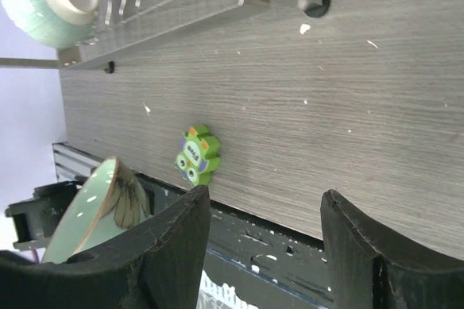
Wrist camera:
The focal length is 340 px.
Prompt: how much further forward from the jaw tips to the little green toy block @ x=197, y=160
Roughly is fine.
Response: Close to 17 cm.

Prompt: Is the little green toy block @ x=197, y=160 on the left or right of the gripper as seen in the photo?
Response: Confirmed: left.

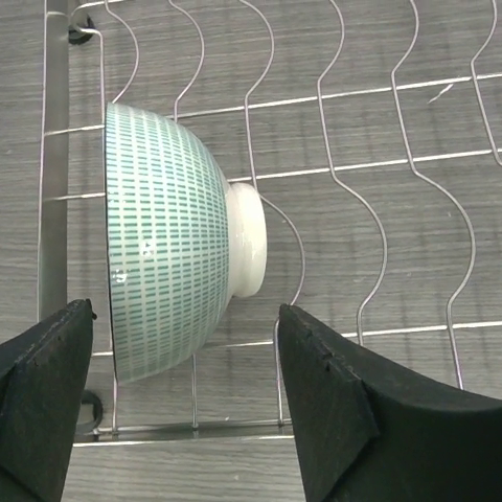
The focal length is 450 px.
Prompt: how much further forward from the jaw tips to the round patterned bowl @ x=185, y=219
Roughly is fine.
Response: Close to 2 cm.

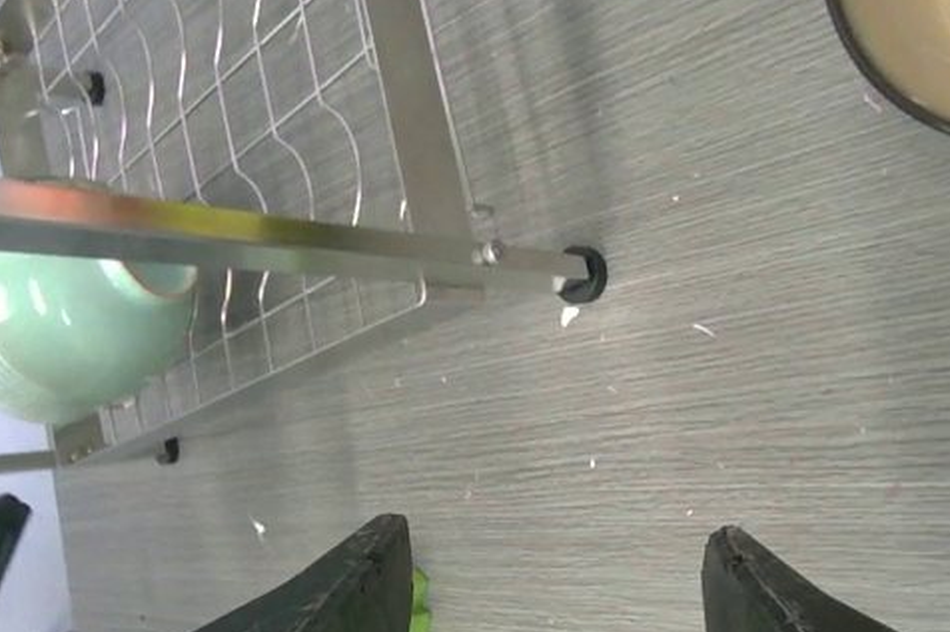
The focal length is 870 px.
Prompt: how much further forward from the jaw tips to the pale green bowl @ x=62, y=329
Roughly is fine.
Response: Close to 22 cm.

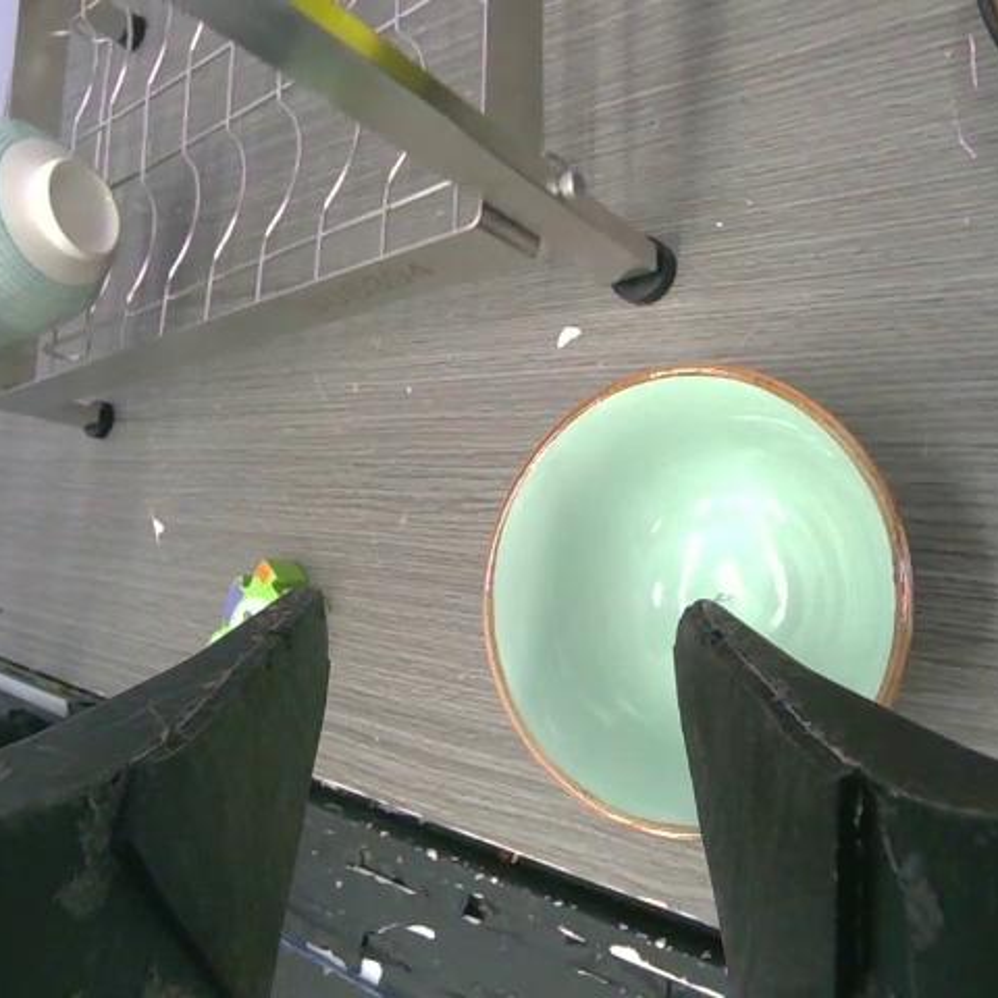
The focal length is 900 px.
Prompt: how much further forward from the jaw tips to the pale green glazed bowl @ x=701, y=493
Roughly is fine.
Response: Close to 9 cm.

